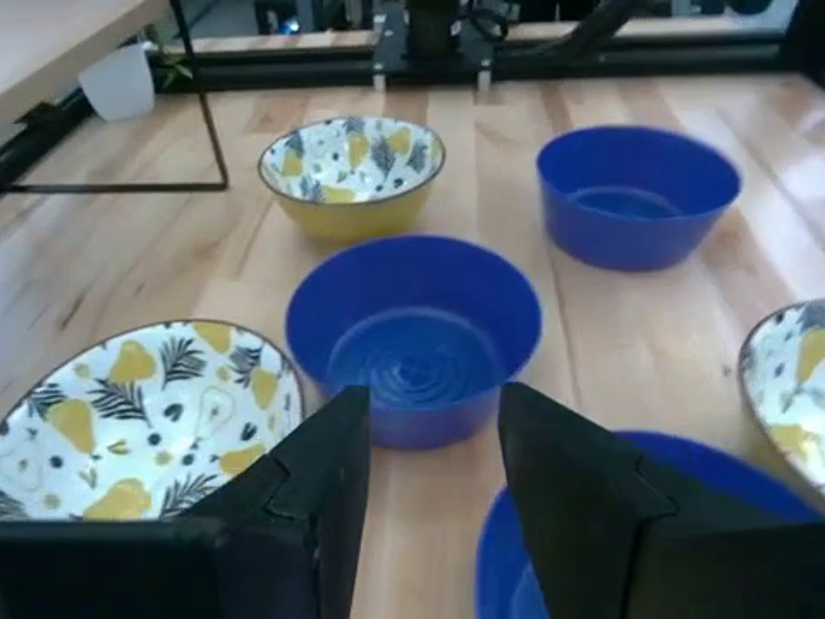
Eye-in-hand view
Input: Suppose another picture is butted against this photo's left edge. Is the blue bowl at (638, 186) nearer that shared border than the opposite edge?
Output: no
Input: Does hugging the left side of the frame give more or less clearance from the pear-print bowl at (157, 413) than hugging the right side?
Output: less
